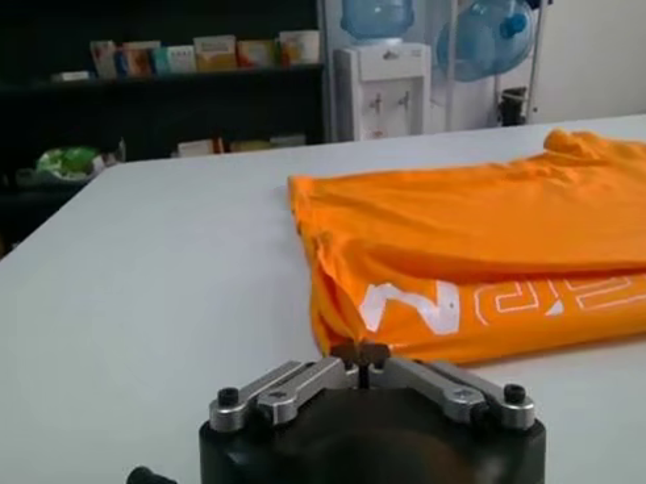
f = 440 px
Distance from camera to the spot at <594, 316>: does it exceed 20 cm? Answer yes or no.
yes
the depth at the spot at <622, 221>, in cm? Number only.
36
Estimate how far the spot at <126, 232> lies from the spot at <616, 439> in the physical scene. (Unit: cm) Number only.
40
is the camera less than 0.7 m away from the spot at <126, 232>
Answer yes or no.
yes
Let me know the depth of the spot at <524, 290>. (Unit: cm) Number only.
28
